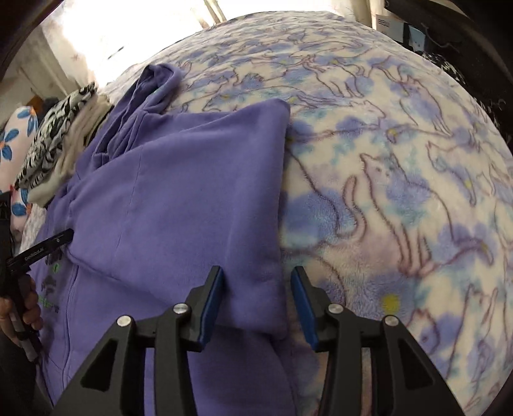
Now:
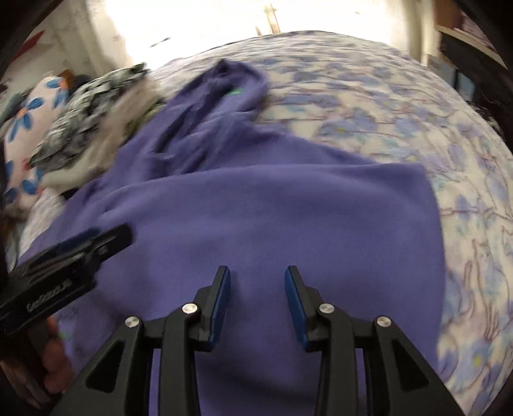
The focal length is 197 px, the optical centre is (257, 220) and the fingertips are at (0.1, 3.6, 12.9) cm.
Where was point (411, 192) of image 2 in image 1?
[253, 125]
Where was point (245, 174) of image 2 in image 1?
[138, 152]
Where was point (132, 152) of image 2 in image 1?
[86, 156]
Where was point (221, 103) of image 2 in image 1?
[143, 102]
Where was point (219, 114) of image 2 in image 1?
[135, 113]
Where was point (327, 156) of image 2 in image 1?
[198, 121]
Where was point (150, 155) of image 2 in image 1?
[95, 155]
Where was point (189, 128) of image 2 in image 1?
[119, 129]
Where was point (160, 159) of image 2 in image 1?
[100, 157]
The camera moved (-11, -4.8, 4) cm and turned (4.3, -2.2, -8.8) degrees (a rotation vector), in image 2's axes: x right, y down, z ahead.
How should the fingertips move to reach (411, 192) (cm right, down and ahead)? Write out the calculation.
Same point in image 1: (253, 125)
Lens distortion: too large to triangulate
Depth ≈ 12.2 cm
Right of the camera ≈ 12.5 cm
Down from the camera ≈ -2.2 cm
From the fingertips = (right, down, depth) - fingertips = (12.5, -2.2, 12.2) - (0.1, 3.6, 12.9) = (12.4, -5.8, -0.7) cm
Between the fingers? no
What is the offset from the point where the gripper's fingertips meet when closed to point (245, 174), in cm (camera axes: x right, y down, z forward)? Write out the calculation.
Same point in image 1: (138, 152)
Lens distortion: too large to triangulate
Depth ≈ 16.4 cm
Right of the camera = (x - centre x) · depth / focal length = (245 - 257) · 16.4 / 197 = -1.0 cm
Down from the camera = (y - centre y) · depth / focal length = (174 - 220) · 16.4 / 197 = -3.8 cm
From the fingertips = (right, down, depth) - fingertips = (-1.0, -3.8, 16.4) - (0.1, 3.6, 12.9) = (-1.1, -7.4, 3.5) cm
Between the fingers? no
